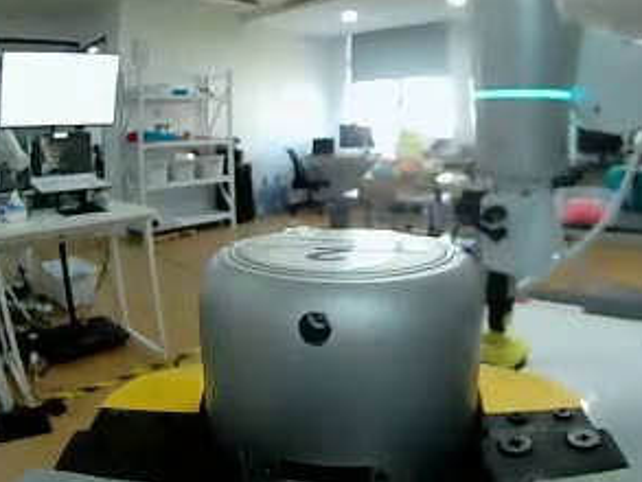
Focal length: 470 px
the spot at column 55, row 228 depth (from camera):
1.60 m
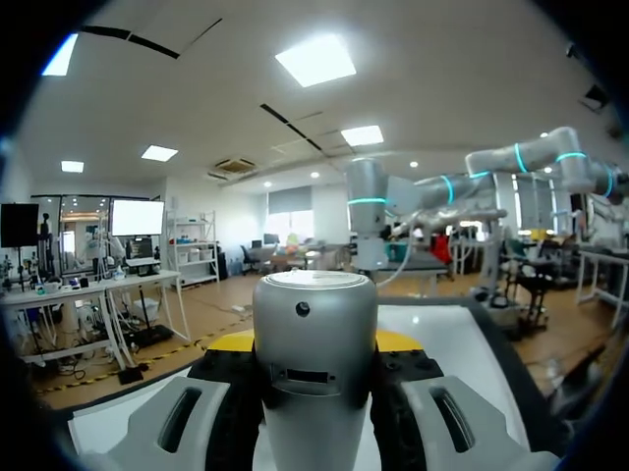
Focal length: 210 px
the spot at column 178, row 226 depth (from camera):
4.06 m
